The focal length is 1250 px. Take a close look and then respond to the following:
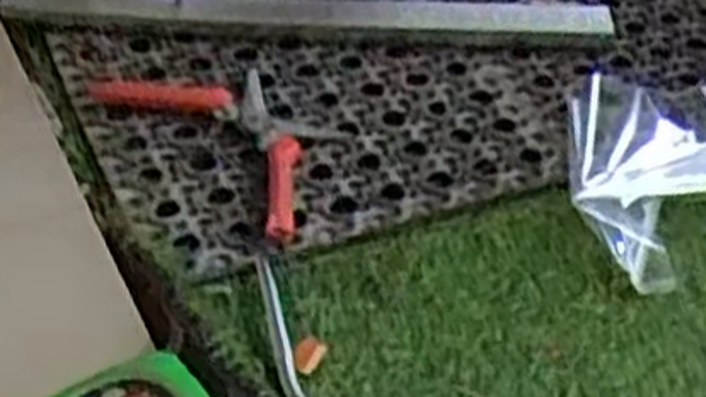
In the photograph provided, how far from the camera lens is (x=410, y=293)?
31.42 inches

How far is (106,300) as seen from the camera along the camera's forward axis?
2.122ft

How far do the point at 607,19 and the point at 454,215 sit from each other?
292 millimetres

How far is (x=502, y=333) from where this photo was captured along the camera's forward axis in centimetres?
78.6

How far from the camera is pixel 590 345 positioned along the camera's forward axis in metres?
0.79

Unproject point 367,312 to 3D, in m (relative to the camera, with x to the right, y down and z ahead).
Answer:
(0.009, 0.072, 0.788)

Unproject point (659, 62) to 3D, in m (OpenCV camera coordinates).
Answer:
(0.245, -0.109, 0.997)

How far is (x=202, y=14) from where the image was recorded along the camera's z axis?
95.1 centimetres

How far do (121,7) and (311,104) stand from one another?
0.17m

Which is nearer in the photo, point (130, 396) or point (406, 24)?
point (130, 396)

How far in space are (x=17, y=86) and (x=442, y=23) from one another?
0.35 m

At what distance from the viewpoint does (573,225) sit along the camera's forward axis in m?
0.86

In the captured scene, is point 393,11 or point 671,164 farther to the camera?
point 393,11

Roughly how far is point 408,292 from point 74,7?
0.35 metres

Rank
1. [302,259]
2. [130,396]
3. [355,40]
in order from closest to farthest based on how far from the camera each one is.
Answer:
[130,396] < [302,259] < [355,40]

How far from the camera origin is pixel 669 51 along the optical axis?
1015mm

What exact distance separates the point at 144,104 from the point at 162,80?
3.2 cm

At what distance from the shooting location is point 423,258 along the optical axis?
81.4cm

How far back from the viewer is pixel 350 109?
915mm

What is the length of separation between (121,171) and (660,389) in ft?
1.24

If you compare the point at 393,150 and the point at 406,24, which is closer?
the point at 393,150

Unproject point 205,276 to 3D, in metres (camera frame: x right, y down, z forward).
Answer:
(-0.091, 0.048, 0.770)

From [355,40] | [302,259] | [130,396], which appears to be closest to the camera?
[130,396]
